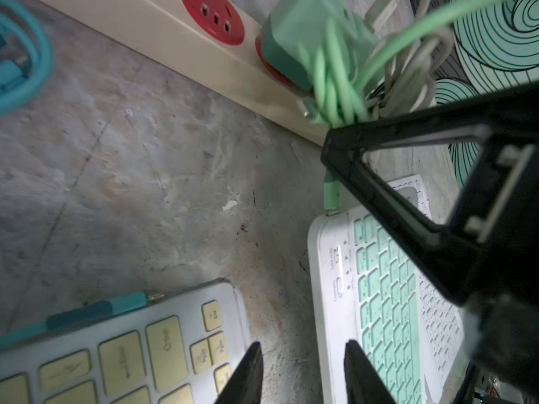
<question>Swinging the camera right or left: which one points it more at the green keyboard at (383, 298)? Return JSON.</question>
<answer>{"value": "right"}</answer>
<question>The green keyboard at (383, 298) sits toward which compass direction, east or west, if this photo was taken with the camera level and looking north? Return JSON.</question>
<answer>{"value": "east"}</answer>
